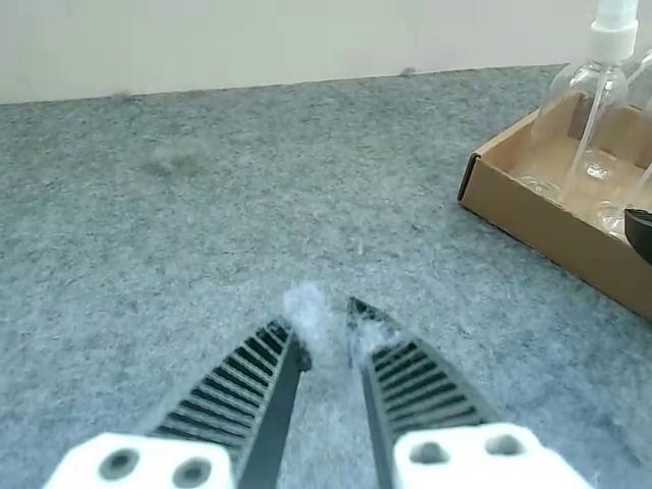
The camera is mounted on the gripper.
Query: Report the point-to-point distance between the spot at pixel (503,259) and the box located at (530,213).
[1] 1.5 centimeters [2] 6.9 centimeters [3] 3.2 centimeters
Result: 3
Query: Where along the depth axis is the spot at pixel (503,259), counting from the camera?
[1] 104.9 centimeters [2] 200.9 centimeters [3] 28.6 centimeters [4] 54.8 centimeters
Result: 3
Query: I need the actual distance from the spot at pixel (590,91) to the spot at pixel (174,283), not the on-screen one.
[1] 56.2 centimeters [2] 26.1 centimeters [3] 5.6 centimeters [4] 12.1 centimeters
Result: 2
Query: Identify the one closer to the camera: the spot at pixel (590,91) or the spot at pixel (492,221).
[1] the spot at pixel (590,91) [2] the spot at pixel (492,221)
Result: 1
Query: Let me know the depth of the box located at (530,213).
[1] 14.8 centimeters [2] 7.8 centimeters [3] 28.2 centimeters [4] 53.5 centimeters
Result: 3
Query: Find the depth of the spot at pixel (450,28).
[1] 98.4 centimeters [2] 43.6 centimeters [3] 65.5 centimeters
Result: 2
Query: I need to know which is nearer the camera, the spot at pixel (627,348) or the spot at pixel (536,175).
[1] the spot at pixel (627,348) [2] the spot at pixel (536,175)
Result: 1
